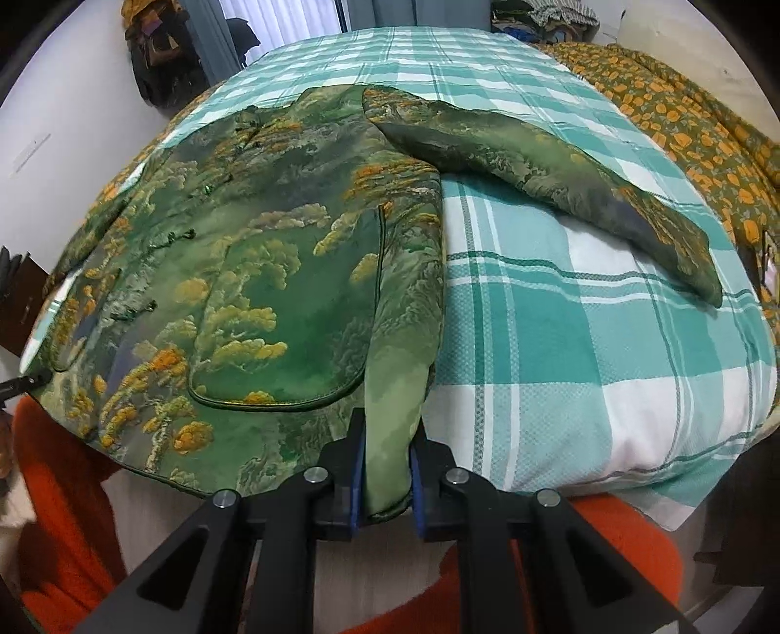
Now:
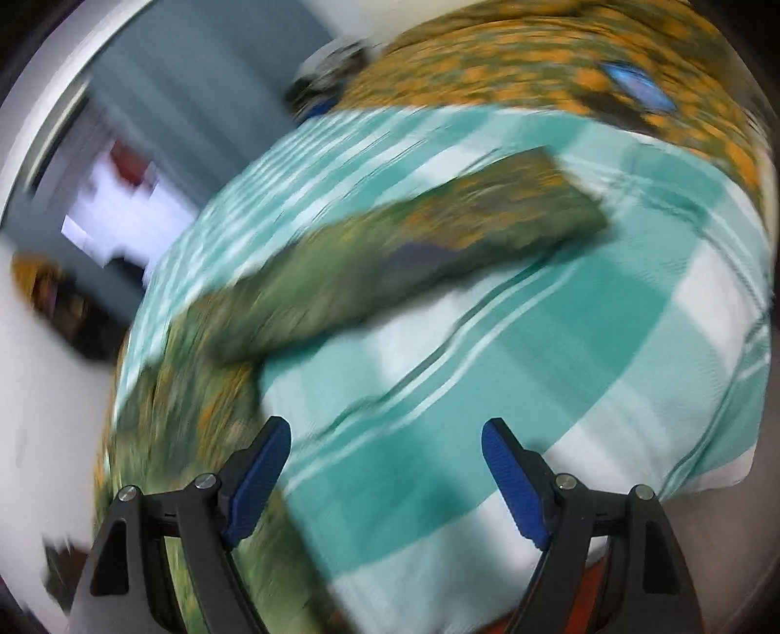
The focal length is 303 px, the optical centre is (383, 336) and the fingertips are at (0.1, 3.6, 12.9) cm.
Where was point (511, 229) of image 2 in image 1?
[683, 257]
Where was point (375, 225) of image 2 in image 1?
[600, 170]
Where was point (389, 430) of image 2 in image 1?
[566, 297]
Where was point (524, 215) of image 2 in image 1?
[691, 258]
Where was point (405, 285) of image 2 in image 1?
[616, 224]
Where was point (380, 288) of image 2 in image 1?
[599, 211]
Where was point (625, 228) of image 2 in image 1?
[720, 318]
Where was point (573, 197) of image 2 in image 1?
[714, 278]
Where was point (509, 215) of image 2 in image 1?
[685, 249]
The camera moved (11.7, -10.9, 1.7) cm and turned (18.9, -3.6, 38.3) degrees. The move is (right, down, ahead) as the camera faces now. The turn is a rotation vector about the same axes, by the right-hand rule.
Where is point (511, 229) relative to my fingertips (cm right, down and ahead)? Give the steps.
Match in image 1: (683, 257)
Lens distortion: too large to triangulate
Depth ≈ 17.5 cm
Right of the camera ≈ 8.3 cm
Down from the camera ≈ -7.0 cm
From the fingertips = (right, down, depth) − fingertips = (8.3, -7.0, 17.5) − (0.1, 3.6, 12.9) = (8.2, -10.6, 4.6) cm
Would the fingertips close on that exact spot? no
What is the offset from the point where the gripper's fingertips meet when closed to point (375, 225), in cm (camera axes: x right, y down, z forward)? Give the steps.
Match in image 1: (600, 170)
Lens distortion: too large to triangulate
Depth ≈ 25.5 cm
Right of the camera ≈ -0.7 cm
Down from the camera ≈ -9.8 cm
From the fingertips = (right, down, depth) − fingertips = (-0.7, -9.8, 25.5) − (0.1, 3.6, 12.9) = (-0.8, -13.4, 12.6) cm
Would the fingertips close on that exact spot? no
